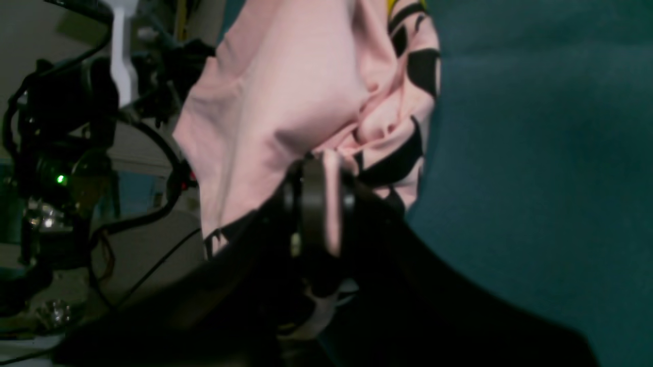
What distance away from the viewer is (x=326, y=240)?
3.40 inches

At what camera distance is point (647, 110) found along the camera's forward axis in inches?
2.85

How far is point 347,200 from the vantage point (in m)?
0.088

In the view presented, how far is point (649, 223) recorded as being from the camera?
0.070 m

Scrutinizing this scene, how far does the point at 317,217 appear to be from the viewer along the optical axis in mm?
86

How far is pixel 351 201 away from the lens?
0.290 feet
